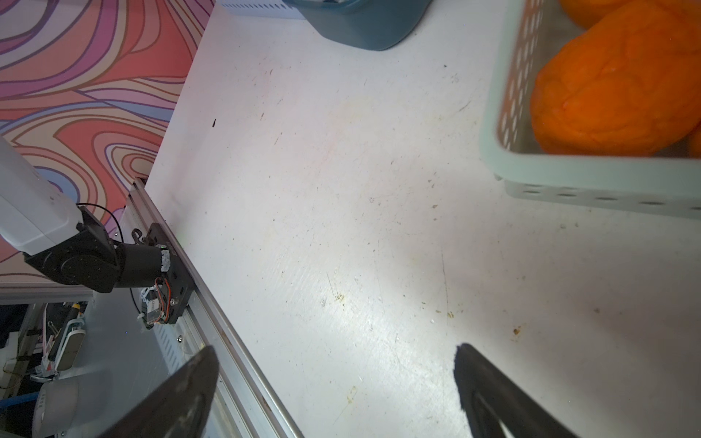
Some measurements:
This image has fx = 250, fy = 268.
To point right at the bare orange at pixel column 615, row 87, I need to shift 4.6 inches right and 3.5 inches up.
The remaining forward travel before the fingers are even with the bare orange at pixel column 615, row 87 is 2.1 inches.
